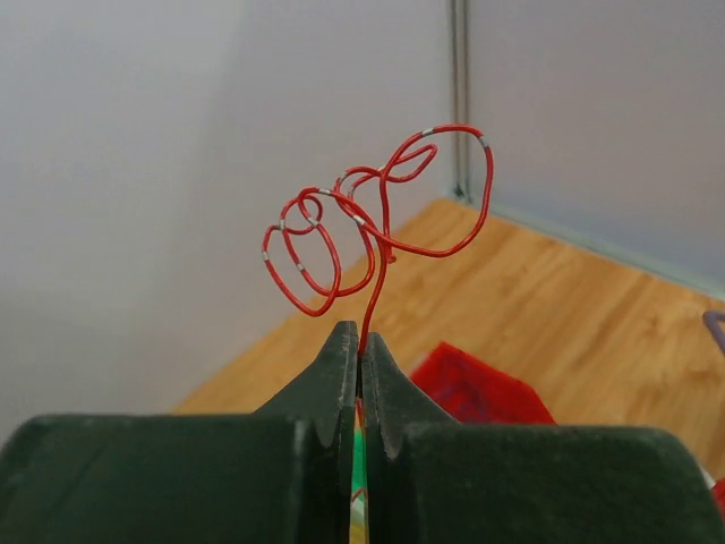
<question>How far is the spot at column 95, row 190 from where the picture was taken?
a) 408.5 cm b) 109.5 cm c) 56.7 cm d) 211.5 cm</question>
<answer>c)</answer>
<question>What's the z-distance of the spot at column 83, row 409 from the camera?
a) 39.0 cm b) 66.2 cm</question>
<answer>b)</answer>
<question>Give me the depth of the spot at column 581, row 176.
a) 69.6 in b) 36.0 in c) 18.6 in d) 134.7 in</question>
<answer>b)</answer>
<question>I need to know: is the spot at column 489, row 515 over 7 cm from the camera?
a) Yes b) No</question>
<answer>b)</answer>
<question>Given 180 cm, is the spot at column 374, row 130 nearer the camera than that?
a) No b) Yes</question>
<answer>b)</answer>
